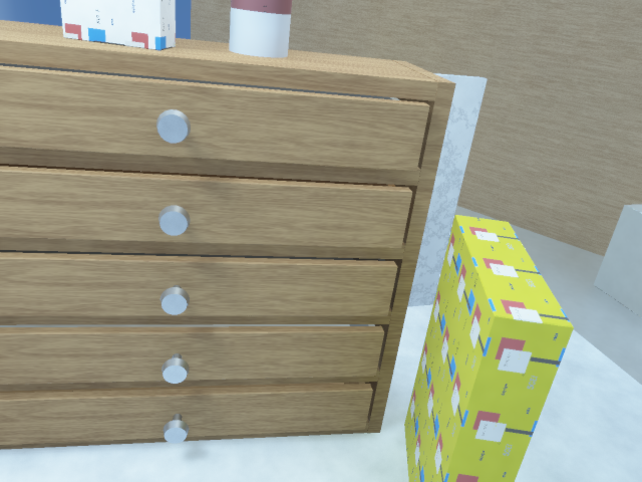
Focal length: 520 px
(1) Depth of the box at (484,359) from the viewer in mm?
Solution: 403 mm
(2) depth of the surface at (437,255)
I need it in mm.
Solution: 1383 mm
(3) How much distance separates the camera from the surface at (356,381) in mm?
Solution: 635 mm
(4) I need the actual distance from the surface at (437,255) to the box at (484,359), not the on-screen one. I need it in mm.
Solution: 999 mm
